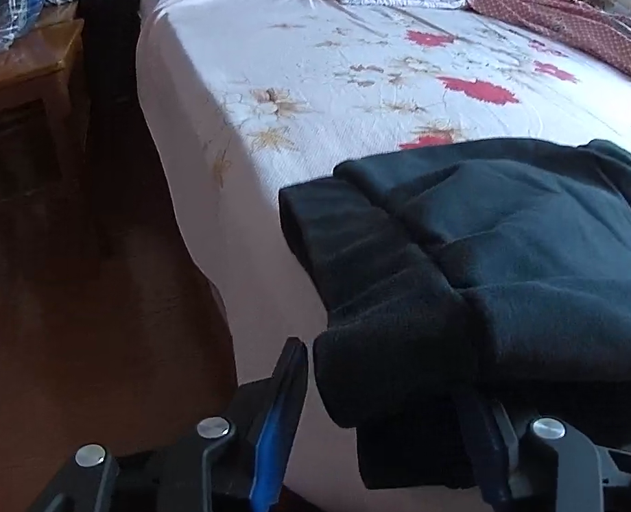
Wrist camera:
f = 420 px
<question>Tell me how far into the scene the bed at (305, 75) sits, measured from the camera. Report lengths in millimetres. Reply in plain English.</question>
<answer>The depth of the bed at (305, 75) is 423 millimeters.</answer>
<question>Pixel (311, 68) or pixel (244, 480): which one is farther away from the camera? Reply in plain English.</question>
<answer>From the camera's viewpoint, the farther of pixel (311, 68) and pixel (244, 480) is pixel (311, 68).</answer>
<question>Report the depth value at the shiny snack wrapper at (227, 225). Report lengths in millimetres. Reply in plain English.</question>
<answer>I don't see the shiny snack wrapper anywhere in the frame.</answer>
